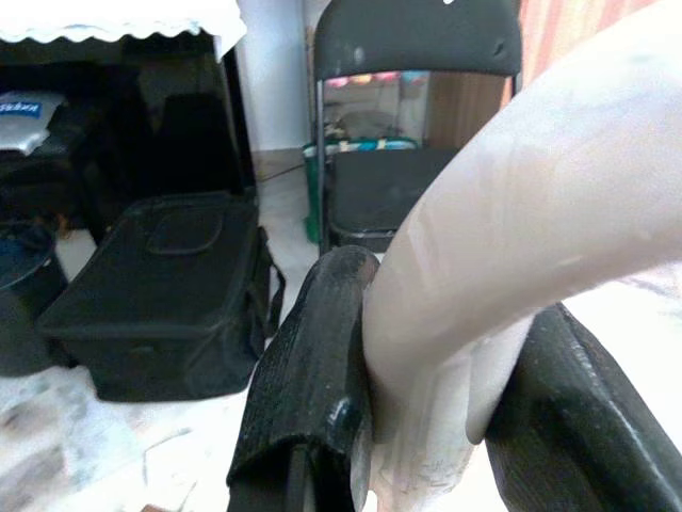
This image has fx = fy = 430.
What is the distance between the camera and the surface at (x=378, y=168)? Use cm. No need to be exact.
87
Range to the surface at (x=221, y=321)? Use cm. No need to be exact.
78
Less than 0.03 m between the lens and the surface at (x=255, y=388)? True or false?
False.
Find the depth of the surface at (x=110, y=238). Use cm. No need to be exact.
97
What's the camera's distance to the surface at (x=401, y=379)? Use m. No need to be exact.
0.06
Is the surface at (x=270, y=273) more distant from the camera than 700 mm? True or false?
True.
